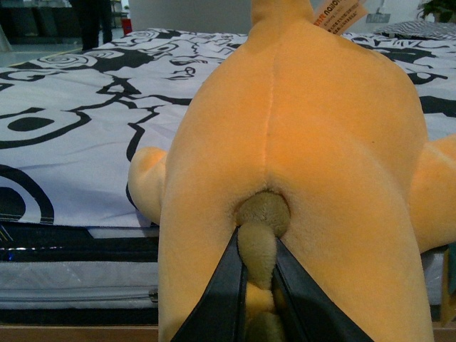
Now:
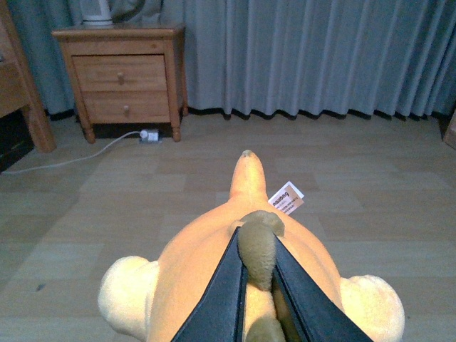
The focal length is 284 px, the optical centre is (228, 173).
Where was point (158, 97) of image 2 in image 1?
hidden
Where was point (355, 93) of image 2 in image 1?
hidden
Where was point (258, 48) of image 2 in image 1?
hidden
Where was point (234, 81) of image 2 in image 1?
hidden
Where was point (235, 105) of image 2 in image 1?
hidden
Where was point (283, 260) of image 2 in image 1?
on the gripper
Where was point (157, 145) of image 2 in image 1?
hidden
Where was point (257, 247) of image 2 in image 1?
moved
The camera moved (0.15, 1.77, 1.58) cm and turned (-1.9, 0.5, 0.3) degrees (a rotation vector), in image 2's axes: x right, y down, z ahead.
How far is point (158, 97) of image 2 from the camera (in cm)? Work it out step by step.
In image 1: hidden, so can't triangulate
Depth by eye: about 125.6 cm
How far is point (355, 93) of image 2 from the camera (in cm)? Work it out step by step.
In image 1: hidden, so can't triangulate
Depth by eye: about 158.6 cm
